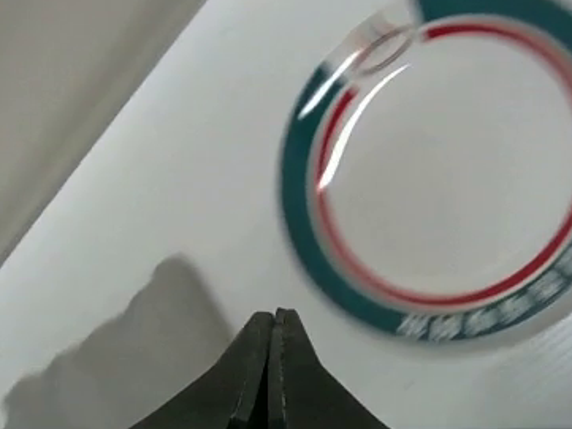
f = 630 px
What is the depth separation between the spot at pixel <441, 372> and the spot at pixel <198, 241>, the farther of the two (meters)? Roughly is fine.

0.11 m

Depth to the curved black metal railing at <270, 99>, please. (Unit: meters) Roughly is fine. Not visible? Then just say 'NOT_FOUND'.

NOT_FOUND

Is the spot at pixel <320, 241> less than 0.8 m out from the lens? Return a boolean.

true

